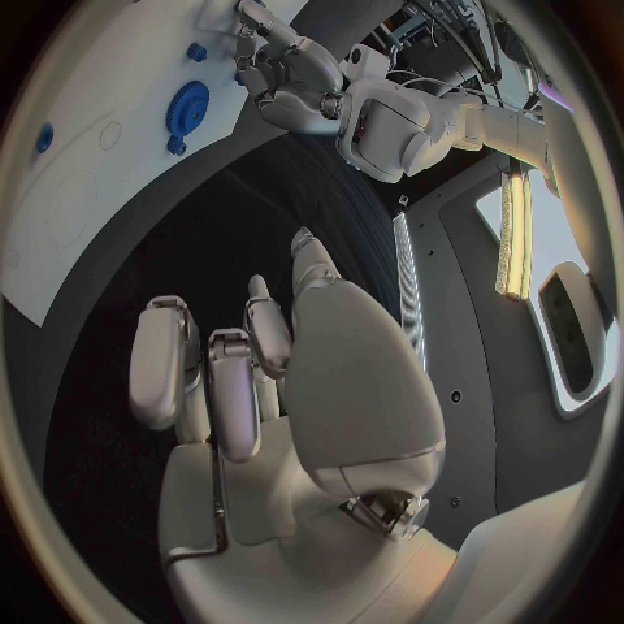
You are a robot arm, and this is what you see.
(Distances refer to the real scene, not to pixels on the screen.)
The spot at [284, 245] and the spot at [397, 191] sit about 283 cm from each other.
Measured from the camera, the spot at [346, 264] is 118 cm away.
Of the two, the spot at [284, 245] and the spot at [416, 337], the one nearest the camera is the spot at [284, 245].
